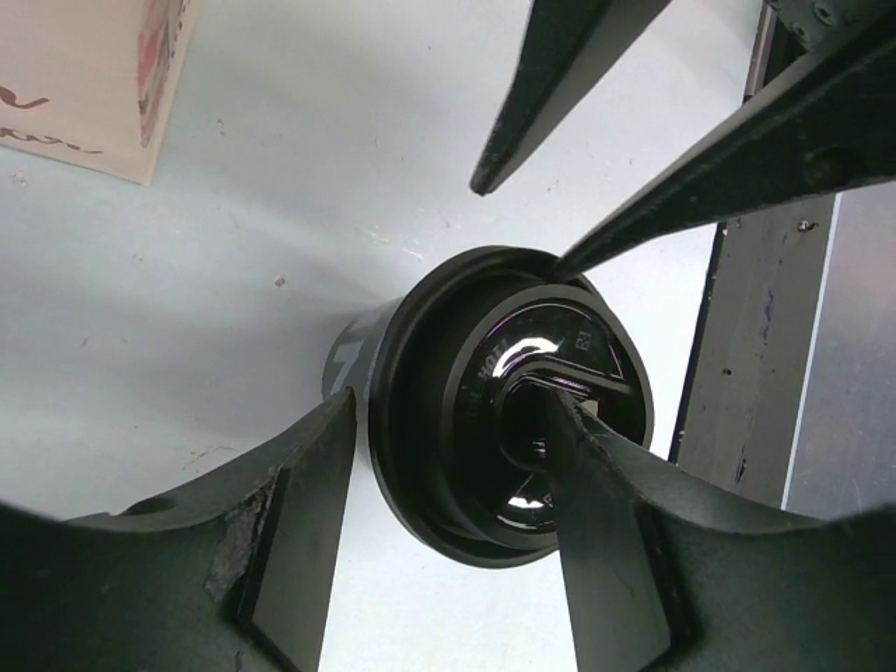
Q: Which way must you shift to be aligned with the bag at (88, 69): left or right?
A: left
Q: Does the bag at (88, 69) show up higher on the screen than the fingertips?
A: yes
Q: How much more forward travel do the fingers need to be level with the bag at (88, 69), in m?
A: around 0.029 meters
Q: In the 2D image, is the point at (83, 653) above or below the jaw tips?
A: below
